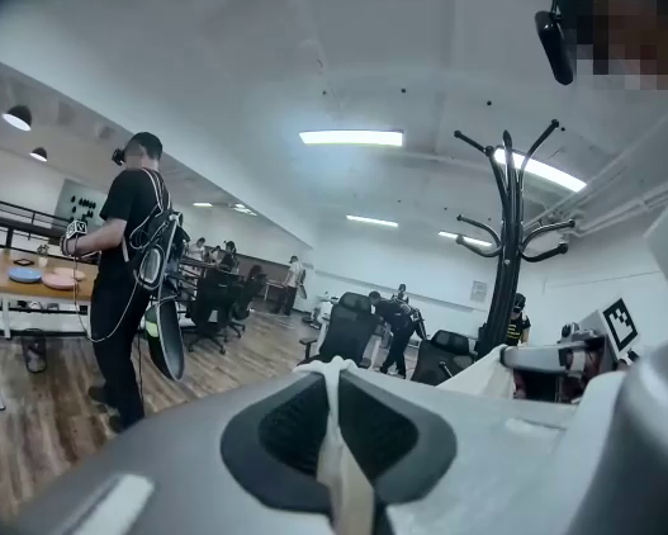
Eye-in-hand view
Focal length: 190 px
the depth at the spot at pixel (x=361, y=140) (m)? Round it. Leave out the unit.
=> 1.9
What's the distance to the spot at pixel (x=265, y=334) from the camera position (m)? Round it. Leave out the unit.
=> 3.1
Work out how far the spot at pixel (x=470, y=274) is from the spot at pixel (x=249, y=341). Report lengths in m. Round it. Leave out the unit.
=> 5.3
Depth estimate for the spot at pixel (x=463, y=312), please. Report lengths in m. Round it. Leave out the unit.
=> 4.3
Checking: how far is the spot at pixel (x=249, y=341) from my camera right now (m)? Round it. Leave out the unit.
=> 2.6
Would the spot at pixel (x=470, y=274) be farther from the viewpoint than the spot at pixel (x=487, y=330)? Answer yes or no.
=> yes
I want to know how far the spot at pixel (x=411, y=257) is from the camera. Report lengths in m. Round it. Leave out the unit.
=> 4.8
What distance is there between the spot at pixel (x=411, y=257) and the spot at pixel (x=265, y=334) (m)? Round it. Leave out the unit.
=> 3.9
